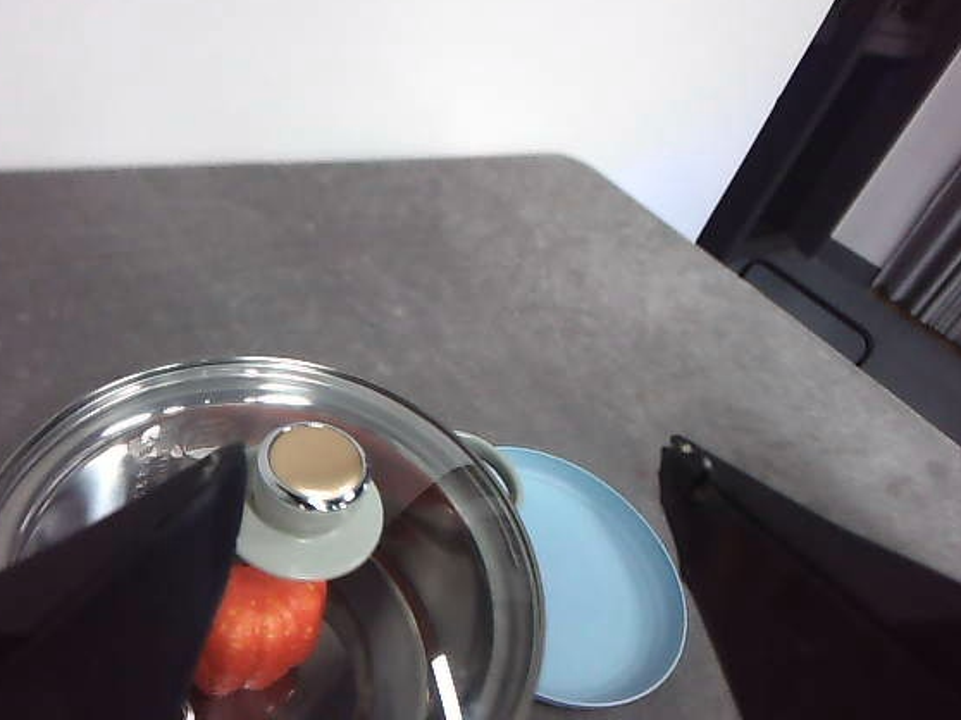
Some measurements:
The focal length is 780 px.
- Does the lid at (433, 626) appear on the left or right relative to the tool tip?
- Left for the lid at (433, 626).
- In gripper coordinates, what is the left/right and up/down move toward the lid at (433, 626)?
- It's 1.2 cm to the left and 22.9 cm down in the gripper's frame.
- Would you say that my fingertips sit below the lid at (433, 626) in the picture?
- No.
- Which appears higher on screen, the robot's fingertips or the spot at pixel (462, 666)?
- In the shot, the robot's fingertips appear higher than the spot at pixel (462, 666).
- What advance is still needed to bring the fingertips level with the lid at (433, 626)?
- Roughly 21.3 cm.
